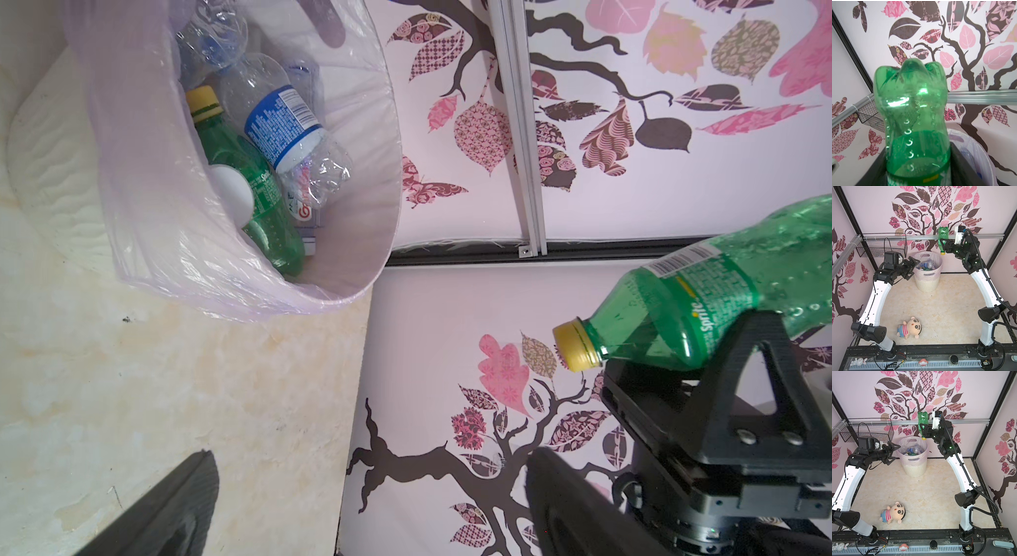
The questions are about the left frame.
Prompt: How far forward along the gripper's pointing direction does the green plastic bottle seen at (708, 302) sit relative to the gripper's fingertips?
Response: Roughly 9.5 cm.

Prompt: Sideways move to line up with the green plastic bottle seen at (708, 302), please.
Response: Right 19.1 cm.

